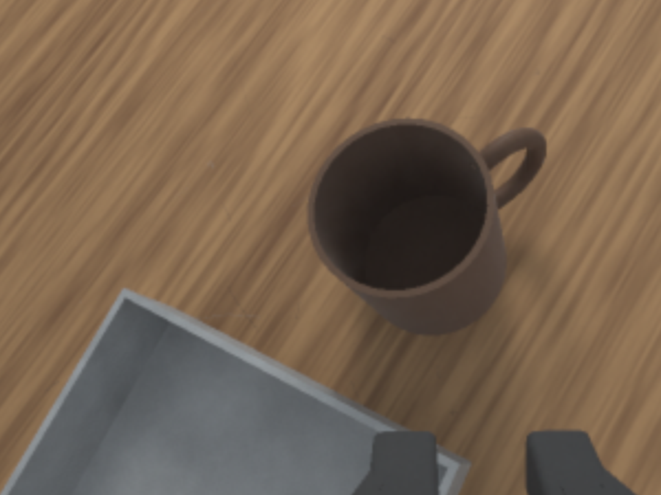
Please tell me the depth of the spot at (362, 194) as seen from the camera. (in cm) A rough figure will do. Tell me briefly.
In this image, the depth of the spot at (362, 194) is roughly 34cm.
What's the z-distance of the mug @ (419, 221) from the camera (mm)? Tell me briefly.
The mug @ (419, 221) has a depth from the camera of 373mm.
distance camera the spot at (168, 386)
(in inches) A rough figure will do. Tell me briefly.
The spot at (168, 386) sits 15in from the camera.
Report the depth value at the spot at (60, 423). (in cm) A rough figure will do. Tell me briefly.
The spot at (60, 423) appears at a camera distance of 36cm.
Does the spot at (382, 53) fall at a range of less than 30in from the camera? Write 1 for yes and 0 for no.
1
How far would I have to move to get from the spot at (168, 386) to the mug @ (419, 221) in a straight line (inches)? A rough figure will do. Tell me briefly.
The estimated distance from the mug @ (419, 221) to the spot at (168, 386) is 7in.
